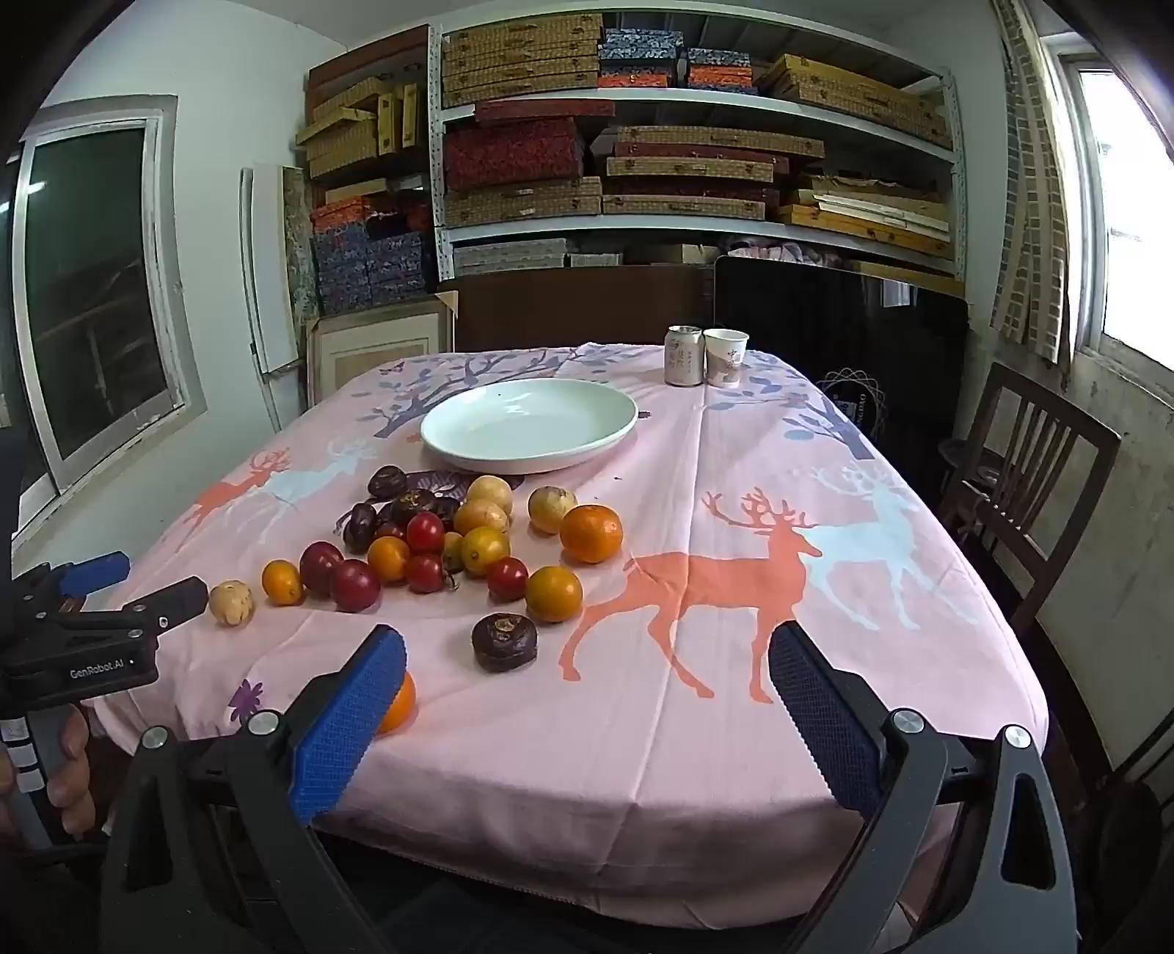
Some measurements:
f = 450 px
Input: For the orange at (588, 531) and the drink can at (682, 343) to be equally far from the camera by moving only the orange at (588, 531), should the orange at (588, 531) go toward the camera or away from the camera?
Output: away from the camera
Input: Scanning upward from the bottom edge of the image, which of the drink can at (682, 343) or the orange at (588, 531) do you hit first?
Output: the orange
